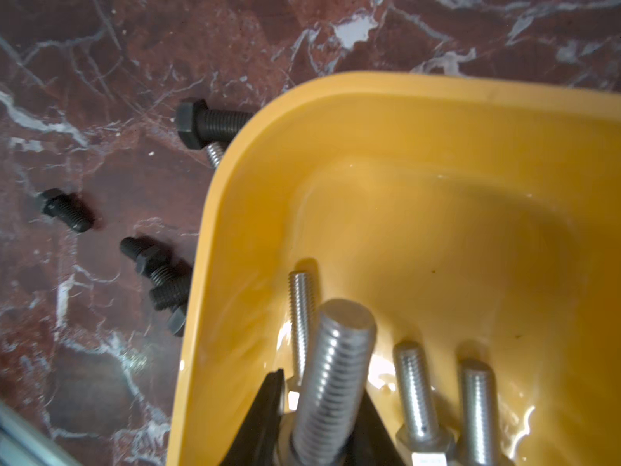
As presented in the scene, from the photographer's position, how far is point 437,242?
0.428ft

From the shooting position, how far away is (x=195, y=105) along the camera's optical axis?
0.461 ft

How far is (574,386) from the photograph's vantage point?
111 millimetres

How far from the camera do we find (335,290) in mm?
144

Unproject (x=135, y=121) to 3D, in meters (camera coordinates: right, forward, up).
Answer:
(-0.118, 0.176, 0.070)

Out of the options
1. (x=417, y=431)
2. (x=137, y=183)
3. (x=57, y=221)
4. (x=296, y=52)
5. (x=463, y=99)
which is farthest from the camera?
(x=57, y=221)

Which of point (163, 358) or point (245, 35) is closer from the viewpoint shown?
point (245, 35)

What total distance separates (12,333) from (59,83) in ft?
0.643

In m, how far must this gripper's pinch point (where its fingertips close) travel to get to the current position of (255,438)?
0.038

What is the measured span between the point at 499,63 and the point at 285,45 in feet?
0.356

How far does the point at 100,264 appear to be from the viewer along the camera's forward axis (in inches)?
7.52

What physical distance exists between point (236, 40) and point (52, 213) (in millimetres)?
168

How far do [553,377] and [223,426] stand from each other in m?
0.157

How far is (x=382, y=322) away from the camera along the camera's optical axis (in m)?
0.139

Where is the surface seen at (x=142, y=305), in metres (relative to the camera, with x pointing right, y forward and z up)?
(-0.118, 0.183, -0.047)

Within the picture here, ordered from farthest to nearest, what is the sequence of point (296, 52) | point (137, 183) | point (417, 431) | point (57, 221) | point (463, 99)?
point (57, 221) → point (137, 183) → point (296, 52) → point (417, 431) → point (463, 99)

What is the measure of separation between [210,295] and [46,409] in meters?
0.244

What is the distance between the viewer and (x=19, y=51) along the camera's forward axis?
7.80 inches

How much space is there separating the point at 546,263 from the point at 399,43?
0.121 m

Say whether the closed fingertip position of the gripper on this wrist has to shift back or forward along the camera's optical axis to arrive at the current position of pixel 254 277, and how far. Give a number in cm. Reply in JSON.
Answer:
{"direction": "forward", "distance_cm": 3.1}

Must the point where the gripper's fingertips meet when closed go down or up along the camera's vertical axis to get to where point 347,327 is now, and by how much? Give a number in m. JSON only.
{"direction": "up", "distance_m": 0.031}

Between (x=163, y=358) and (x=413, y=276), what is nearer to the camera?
(x=413, y=276)

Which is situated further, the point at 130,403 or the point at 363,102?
the point at 130,403

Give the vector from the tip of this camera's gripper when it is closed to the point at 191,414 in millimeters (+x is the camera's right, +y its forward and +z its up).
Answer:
(-47, 7, -15)

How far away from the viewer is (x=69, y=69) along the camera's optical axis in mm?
187

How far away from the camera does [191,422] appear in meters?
0.103

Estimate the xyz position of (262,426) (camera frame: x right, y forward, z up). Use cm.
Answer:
(-1.2, 6.3, -4.4)
